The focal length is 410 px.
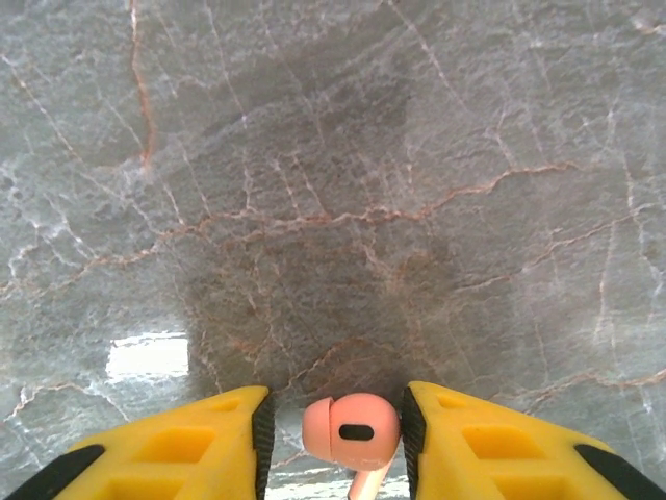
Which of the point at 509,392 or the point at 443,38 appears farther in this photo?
the point at 509,392

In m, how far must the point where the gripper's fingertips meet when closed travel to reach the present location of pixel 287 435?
0.016

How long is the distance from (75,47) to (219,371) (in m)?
0.069

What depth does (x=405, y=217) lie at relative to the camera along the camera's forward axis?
0.081 meters

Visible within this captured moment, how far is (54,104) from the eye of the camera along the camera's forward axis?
73 millimetres

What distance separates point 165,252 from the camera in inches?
3.23

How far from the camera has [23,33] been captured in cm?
7.0

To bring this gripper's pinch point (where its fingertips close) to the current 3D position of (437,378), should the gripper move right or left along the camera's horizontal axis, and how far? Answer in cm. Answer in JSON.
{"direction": "right", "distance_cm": 2.2}

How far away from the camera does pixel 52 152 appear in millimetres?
76

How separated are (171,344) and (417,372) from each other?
5.5 cm

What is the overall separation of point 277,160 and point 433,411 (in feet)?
0.180

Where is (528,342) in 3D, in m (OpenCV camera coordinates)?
(0.043, 0.021, 0.090)

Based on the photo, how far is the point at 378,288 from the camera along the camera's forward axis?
85 millimetres

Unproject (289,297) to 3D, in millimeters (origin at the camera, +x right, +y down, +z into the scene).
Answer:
(-10, 11, 86)

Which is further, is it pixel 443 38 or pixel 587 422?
pixel 587 422

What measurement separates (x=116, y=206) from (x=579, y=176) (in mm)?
91

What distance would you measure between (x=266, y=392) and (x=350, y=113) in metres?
0.058

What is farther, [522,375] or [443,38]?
[522,375]

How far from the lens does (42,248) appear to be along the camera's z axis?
0.081 meters

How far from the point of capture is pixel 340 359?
0.090 m

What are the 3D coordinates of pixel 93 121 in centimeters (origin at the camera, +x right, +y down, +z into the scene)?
(-4.5, -2.3, 7.4)

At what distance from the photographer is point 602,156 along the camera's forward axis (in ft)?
0.259

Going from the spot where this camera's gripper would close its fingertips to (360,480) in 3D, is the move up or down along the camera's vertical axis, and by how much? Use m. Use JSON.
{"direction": "down", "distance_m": 0.020}

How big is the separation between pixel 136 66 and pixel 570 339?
104 mm

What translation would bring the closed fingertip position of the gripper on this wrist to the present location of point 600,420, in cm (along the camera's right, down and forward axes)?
(6.3, 0.7, 0.4)
